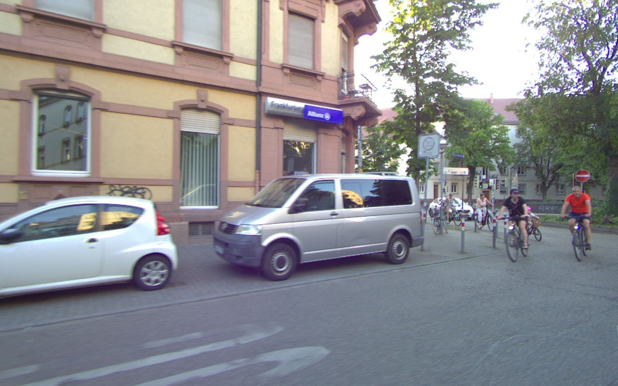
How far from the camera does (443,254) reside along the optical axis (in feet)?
28.6

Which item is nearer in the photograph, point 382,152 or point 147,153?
point 147,153

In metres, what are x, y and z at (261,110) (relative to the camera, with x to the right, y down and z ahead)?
(-1.51, -2.52, 10.86)

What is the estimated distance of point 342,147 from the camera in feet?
45.4

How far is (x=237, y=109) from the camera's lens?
34.9ft

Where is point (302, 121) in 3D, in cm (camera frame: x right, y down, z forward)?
(-24, -241, 1193)

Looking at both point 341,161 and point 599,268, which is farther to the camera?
point 341,161

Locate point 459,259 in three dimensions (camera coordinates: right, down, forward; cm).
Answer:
(349, 148, 802)

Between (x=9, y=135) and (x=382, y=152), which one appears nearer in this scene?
(x=9, y=135)

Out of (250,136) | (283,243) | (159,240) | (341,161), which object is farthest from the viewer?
(341,161)

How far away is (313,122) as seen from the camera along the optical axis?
480 inches

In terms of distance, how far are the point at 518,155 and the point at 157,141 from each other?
204ft

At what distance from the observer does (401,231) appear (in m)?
8.12

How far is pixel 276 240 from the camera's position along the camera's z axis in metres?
6.17

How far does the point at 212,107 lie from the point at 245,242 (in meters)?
5.73

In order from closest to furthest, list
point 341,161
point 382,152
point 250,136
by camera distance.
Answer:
point 250,136 → point 341,161 → point 382,152

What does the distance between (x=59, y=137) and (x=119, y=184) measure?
18.2 ft

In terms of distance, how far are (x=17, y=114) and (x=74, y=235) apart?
492 centimetres

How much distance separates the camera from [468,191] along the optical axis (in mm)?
51775

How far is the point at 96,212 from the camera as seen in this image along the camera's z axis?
5.08 metres

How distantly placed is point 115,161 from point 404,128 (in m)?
12.2

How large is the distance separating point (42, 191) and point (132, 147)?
2.21 metres

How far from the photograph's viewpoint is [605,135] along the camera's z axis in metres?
16.8
